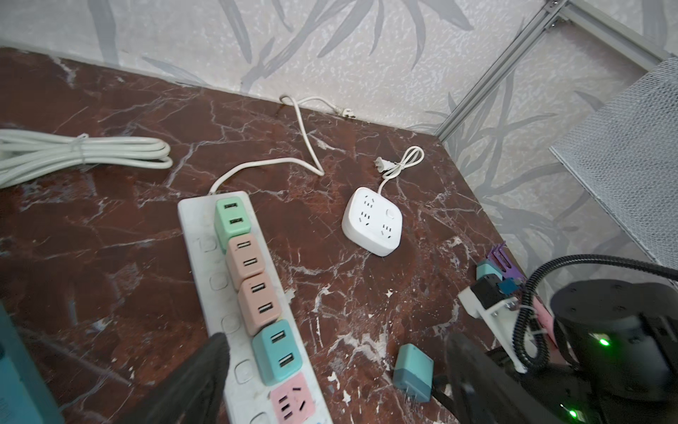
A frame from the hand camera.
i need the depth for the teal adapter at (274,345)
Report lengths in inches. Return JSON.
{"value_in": 7.7}
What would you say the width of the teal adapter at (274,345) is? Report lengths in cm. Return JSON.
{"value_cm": 3.7}
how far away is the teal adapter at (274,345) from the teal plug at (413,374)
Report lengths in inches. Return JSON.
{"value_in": 7.3}
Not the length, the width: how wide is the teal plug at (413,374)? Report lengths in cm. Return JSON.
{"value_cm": 4.7}
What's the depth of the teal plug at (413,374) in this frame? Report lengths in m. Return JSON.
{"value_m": 0.285}
